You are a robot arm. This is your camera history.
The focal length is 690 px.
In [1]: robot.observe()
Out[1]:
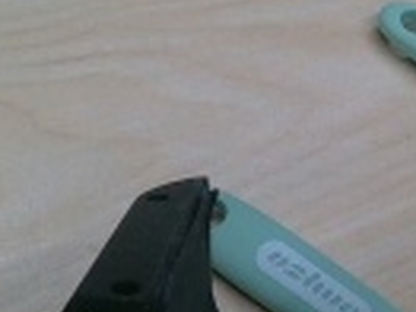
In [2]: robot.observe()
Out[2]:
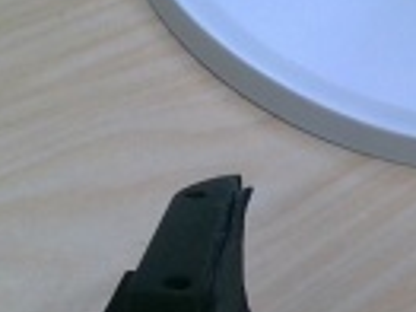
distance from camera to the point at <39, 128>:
19.8 cm
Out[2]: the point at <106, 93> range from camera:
20.8 cm
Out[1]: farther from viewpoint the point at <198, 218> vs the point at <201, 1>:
the point at <201, 1>
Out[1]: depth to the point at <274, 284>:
12.5 cm
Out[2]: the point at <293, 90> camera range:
20.3 cm
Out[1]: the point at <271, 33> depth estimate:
16.6 cm
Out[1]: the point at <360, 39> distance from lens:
16.7 cm
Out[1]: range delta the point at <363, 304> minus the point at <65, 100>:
-2.9 cm
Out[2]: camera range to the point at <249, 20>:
21.8 cm
